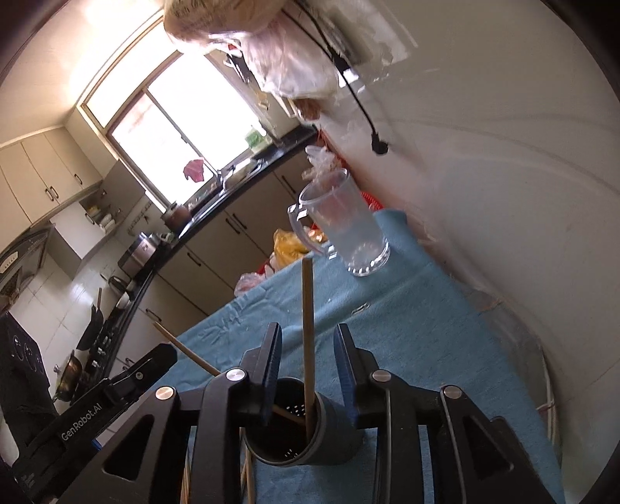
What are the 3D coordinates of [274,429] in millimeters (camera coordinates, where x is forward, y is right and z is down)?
(185, -29, 150)

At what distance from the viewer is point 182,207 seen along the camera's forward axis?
65.91 inches

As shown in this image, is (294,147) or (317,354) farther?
(294,147)

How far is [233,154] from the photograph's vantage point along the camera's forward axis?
169.4 cm

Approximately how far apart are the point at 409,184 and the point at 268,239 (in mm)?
1085

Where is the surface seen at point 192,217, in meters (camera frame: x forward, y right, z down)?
(1.751, -0.918, -0.415)

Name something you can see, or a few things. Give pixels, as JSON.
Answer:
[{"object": "grey utensil holder", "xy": [299, 430]}, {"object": "clear glass mug", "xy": [341, 229]}]

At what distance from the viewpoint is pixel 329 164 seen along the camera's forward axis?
3.378 feet

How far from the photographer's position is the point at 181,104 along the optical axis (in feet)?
4.54

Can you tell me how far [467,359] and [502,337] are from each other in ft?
0.67

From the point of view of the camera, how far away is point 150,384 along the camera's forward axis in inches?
4.90

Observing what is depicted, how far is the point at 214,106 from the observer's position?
4.748ft

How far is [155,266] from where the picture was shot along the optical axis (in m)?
1.49

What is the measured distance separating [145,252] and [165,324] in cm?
54.3

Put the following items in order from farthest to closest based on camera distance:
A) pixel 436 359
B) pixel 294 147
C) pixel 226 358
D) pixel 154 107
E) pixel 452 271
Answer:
pixel 154 107
pixel 294 147
pixel 452 271
pixel 226 358
pixel 436 359

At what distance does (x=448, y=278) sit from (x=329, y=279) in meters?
0.20

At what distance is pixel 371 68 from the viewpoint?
276 millimetres

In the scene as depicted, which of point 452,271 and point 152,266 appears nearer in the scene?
point 452,271
